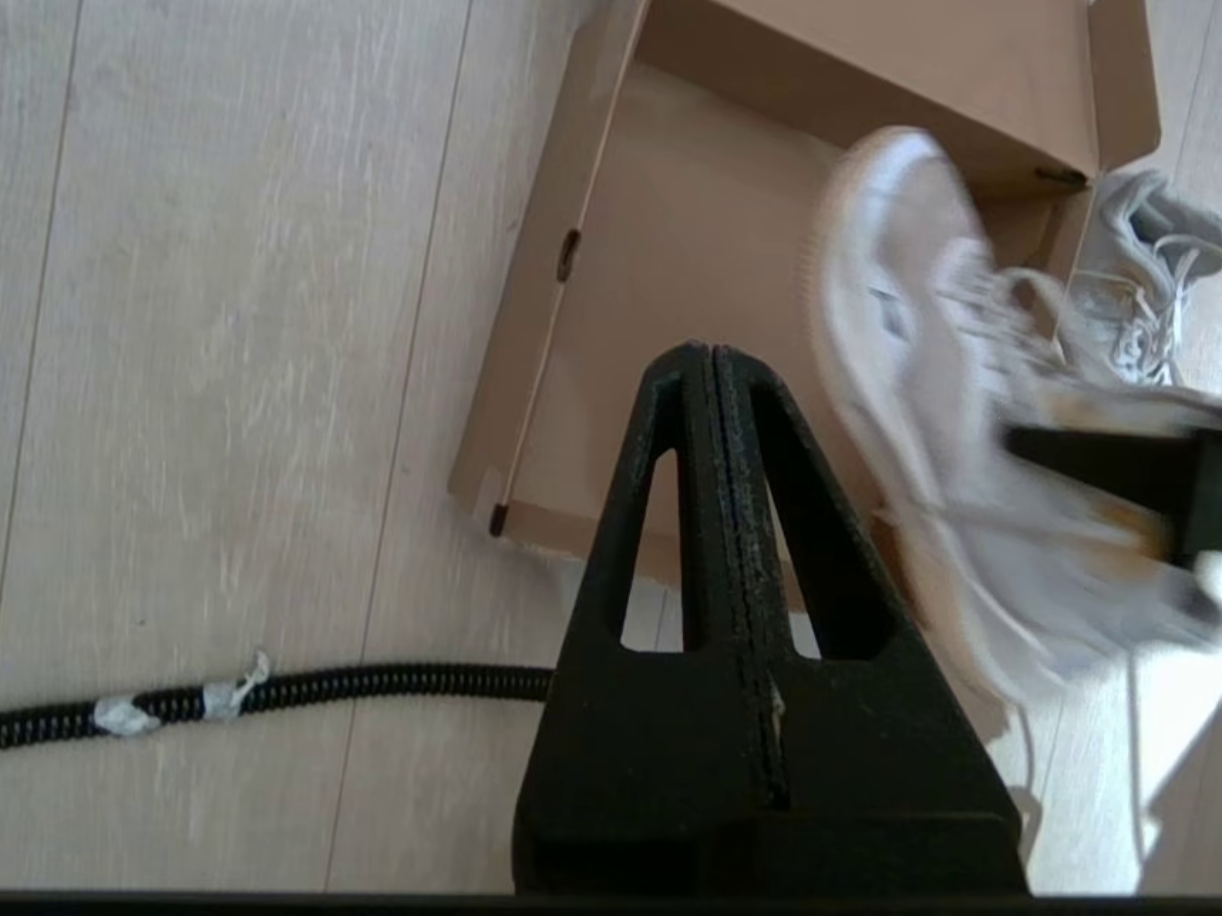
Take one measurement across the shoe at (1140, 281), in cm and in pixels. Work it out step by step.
True size: about 11.9 cm
Opposite edges: (1105, 355), (1180, 200)
Size in the image = sqrt((1180 - 1105)^2 + (355 - 200)^2) = 172 px
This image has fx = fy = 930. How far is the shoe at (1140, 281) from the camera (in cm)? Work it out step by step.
Distance from the camera = focal length * true size / size in the image = 930 * 11.9 / 172 = 64.3 cm
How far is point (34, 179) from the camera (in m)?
0.499
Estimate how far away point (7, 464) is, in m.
0.512
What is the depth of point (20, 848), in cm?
53.8
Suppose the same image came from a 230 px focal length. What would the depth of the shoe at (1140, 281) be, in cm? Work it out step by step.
Distance from the camera = focal length * true size / size in the image = 230 * 11.9 / 172 = 15.9 cm
